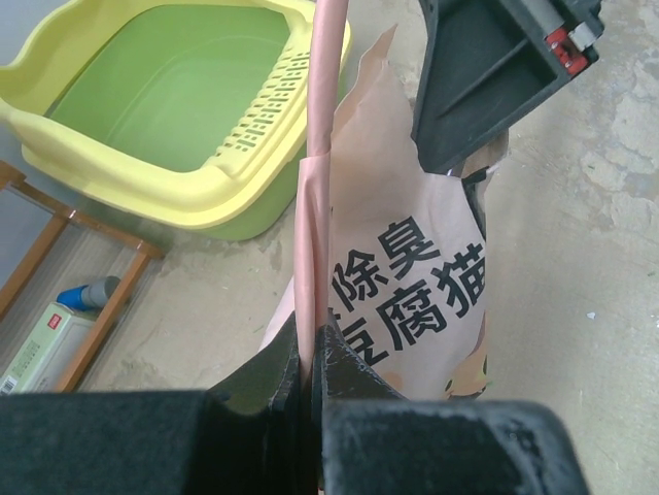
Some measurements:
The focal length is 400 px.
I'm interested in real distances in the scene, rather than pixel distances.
* **the spot at pixel (137, 119) → the spot at pixel (193, 123) length:** 10.0 centimetres
* **estimated depth of the spot at pixel (137, 119):** 55.6 centimetres
* **measured depth of the spot at pixel (81, 200):** 50.4 centimetres
* **farther object (the spot at pixel (193, 123) | the spot at pixel (222, 372)):** The spot at pixel (193, 123)
* **nearest to cam (the spot at pixel (403, 79)|the spot at pixel (357, 386)):** The spot at pixel (357, 386)
* **the spot at pixel (601, 441) distance to camera:** 26.9 centimetres
